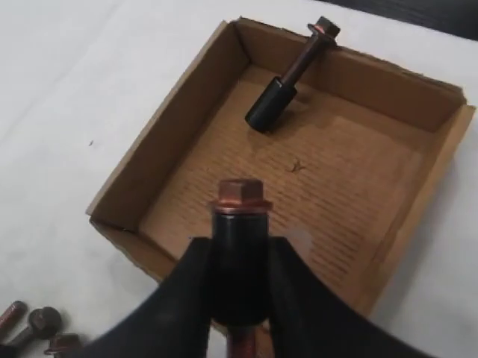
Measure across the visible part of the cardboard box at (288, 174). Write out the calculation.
Real size ≈ 15.7 cm
Opposite edges: (159, 108), (410, 236)
Size in the image = √((410 - 159)² + (236 - 108)²) = 282 px
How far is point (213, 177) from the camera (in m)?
0.246
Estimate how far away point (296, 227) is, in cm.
21.9
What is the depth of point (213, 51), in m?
0.242
